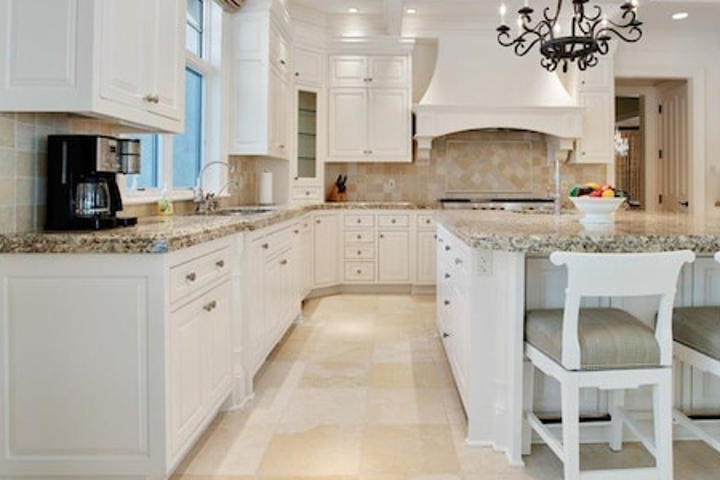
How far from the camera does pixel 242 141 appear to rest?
4.10 metres

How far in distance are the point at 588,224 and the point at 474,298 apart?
61 cm

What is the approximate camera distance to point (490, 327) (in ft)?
6.72

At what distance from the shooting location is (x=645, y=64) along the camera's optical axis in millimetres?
5369

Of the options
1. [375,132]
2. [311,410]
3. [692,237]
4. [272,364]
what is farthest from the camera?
[375,132]

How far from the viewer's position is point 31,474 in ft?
6.03

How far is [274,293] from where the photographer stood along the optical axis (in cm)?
323

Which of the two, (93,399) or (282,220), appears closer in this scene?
(93,399)

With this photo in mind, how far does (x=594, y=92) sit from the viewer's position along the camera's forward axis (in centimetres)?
518

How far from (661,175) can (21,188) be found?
6.64m

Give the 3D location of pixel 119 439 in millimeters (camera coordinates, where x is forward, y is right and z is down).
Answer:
(1804, -775, 645)

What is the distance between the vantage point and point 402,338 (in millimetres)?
3674

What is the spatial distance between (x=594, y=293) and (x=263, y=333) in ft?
6.32

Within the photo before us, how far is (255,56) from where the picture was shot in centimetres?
407

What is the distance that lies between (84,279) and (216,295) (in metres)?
0.58

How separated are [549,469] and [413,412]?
0.71 metres

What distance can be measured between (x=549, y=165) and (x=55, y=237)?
4997 mm

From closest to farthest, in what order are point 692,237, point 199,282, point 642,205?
1. point 692,237
2. point 199,282
3. point 642,205

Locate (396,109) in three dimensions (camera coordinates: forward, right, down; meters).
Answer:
(5.31, 0.39, -1.38)

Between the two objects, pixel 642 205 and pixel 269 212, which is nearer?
pixel 269 212

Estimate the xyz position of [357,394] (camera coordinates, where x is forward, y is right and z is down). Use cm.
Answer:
(270, 0, 79)

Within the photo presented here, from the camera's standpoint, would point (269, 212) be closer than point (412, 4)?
Yes

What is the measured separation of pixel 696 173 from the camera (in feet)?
18.0
